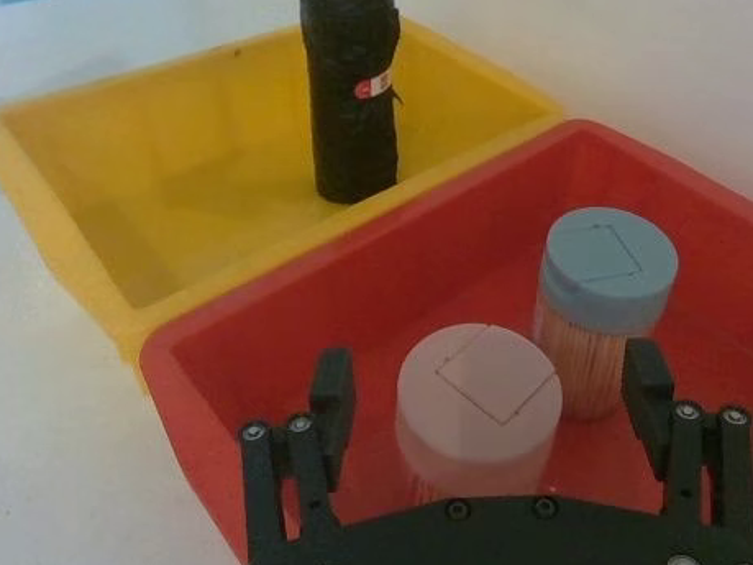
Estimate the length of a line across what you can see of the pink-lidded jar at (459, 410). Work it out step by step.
Physical span ≈ 4.8 cm
Opposite edges: (396, 410), (560, 410)
Apparent span = 560 - 396 = 164 px
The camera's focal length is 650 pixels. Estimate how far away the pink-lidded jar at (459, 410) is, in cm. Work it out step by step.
Depth = focal length × physical span / apparent span = 650 × 4.8 / 164 = 19.0 cm
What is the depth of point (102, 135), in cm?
34.9
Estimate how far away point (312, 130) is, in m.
0.358
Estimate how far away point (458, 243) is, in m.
0.305
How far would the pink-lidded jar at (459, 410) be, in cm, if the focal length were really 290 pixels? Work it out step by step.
Depth = focal length × physical span / apparent span = 290 × 4.8 / 164 = 8.5 cm
